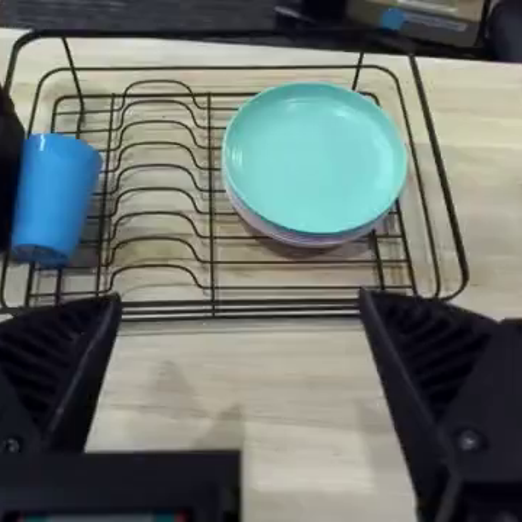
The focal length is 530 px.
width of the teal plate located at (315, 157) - 175 mm.
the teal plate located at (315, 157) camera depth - 524 mm.
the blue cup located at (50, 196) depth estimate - 463 mm.
